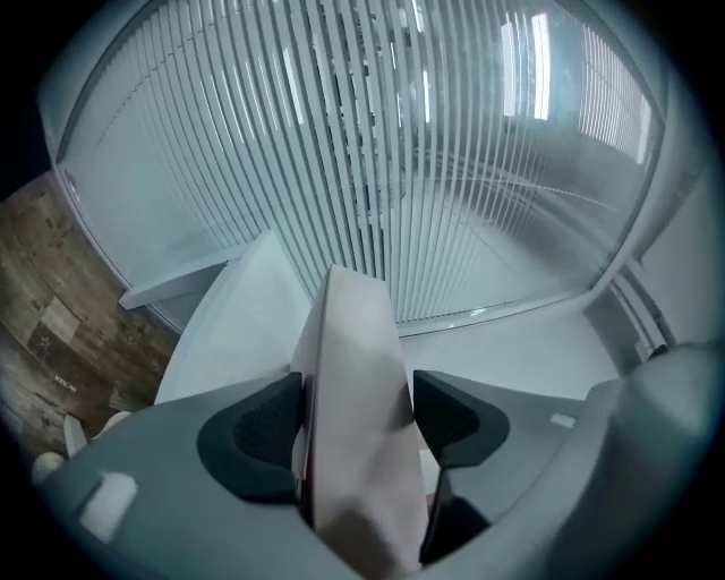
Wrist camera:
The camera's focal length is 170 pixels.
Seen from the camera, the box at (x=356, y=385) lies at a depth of 75 mm.
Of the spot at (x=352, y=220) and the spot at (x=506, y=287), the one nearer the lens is the spot at (x=352, y=220).
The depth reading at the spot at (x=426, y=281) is 483 mm.
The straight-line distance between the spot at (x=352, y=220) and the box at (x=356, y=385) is 313 mm.
